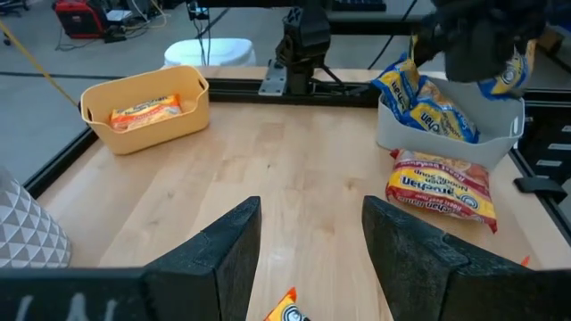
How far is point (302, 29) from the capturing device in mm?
504

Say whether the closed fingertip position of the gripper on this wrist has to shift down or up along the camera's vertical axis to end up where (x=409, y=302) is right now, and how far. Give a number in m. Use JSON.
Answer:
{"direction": "down", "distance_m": 0.017}

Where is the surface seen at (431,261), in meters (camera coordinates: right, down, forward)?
(0.032, 0.022, 0.064)

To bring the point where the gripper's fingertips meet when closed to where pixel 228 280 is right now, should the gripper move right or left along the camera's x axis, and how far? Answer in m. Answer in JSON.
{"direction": "left", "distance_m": 0.024}

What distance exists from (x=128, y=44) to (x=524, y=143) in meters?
3.703

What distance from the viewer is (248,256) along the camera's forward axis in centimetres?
8.5

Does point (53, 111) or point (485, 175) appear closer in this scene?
point (485, 175)

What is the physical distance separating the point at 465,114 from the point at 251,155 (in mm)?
378

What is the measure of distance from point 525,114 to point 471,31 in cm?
36.3

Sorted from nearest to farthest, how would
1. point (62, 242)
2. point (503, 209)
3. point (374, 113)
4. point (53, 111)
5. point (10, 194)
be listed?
1. point (10, 194)
2. point (62, 242)
3. point (503, 209)
4. point (374, 113)
5. point (53, 111)

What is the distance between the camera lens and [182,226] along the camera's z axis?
379 mm

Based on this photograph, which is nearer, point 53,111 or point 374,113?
point 374,113

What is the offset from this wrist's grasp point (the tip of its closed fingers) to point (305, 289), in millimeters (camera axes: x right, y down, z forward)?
(9, 118, 203)

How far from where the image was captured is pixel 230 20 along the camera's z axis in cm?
356.5

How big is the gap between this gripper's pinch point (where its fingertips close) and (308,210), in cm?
28.7

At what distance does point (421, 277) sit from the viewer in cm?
6.9

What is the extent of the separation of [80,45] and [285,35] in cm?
373.8

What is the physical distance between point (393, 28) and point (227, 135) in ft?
1.988

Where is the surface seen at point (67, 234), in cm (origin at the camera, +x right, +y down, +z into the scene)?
(-29.0, 9.4, 37.6)

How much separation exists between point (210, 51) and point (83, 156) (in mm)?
1037

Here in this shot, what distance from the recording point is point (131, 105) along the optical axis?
0.559 metres

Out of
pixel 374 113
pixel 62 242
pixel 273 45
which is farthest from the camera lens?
pixel 273 45

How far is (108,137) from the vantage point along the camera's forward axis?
0.465 m

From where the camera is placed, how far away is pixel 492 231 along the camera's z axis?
1.109 feet

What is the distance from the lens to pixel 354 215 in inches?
15.09

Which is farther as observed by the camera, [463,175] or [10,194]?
[463,175]

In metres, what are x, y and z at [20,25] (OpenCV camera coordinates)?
(-3.570, -1.839, 3.826)
